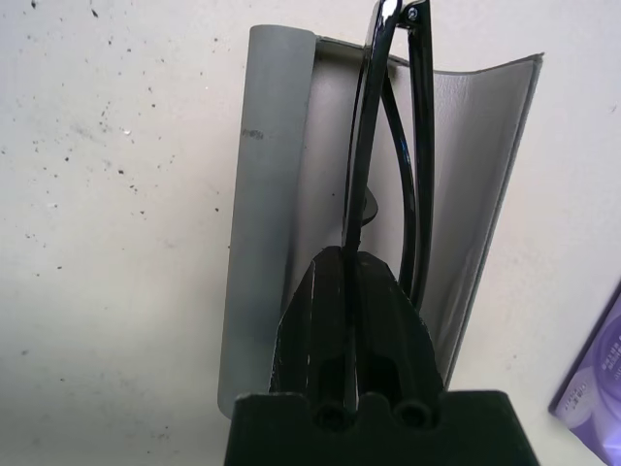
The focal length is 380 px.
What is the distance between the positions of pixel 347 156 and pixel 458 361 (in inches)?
4.83

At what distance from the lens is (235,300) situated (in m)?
0.145

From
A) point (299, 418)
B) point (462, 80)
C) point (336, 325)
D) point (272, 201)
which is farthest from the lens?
point (462, 80)

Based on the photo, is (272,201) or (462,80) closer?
(272,201)

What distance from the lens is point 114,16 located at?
0.130m

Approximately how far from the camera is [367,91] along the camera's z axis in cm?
10.3

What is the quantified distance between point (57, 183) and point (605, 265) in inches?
9.96

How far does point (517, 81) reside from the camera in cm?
11.2

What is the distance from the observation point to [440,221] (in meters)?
0.147

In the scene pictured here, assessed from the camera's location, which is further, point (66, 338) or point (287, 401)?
point (66, 338)

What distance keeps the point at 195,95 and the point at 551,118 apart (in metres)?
0.149

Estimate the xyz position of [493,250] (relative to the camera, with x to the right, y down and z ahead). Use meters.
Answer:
(0.088, 0.009, 0.179)

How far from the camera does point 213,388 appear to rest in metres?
0.180

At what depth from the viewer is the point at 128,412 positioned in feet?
0.581

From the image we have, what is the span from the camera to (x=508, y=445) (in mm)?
55

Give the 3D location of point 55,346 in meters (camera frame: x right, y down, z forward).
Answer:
(-0.110, 0.050, 0.162)

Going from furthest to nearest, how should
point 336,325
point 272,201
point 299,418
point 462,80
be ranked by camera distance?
1. point 462,80
2. point 272,201
3. point 336,325
4. point 299,418

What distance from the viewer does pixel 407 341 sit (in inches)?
3.22

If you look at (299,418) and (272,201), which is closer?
(299,418)

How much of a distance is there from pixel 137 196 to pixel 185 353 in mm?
74

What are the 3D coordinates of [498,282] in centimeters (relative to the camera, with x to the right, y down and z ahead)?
(9.3, 2.5, 18.5)

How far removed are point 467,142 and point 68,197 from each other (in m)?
0.151

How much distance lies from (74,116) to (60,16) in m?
0.033
